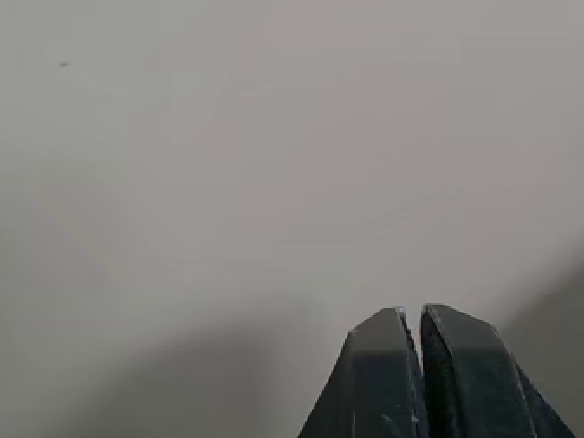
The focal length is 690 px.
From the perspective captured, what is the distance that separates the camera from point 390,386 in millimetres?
71

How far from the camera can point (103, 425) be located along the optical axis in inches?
4.78

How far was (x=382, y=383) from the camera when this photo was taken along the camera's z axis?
0.072m

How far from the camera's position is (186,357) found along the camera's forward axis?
12.9cm

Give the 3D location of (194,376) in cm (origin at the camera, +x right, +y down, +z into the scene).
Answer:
(-1.8, 2.9, 12.7)

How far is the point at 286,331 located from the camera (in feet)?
0.432

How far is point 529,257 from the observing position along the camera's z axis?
0.143 m

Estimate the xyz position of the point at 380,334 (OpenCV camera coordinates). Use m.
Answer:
(0.011, 0.014, 0.081)

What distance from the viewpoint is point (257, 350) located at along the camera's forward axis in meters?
0.129

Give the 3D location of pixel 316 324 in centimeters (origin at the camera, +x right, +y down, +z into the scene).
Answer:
(0.5, 2.1, 13.3)

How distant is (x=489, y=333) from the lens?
80 mm

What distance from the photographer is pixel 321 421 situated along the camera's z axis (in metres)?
0.070
